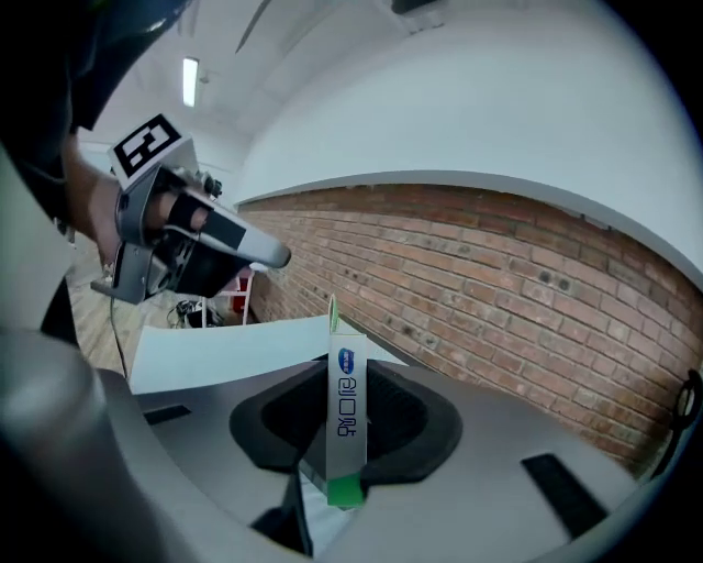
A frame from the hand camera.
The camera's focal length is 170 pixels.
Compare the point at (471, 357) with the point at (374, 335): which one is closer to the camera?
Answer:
point at (471, 357)
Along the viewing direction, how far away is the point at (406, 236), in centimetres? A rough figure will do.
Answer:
66
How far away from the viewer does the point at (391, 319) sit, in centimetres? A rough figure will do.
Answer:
68
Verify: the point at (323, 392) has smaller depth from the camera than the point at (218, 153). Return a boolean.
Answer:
True
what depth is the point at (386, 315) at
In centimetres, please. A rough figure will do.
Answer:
70
